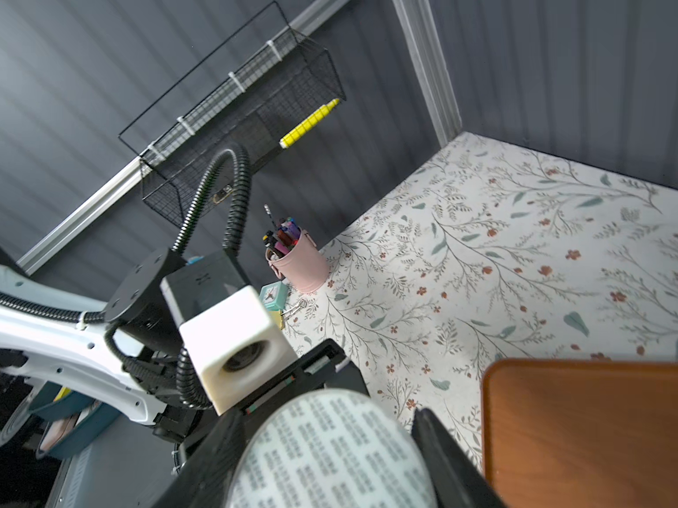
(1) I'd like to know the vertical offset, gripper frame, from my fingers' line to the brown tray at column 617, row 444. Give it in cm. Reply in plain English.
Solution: Shift 18.3 cm down to line up.
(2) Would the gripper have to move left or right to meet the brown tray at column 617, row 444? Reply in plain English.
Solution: Right!
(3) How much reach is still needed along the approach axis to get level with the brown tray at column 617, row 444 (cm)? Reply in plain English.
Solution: About 11.7 cm.
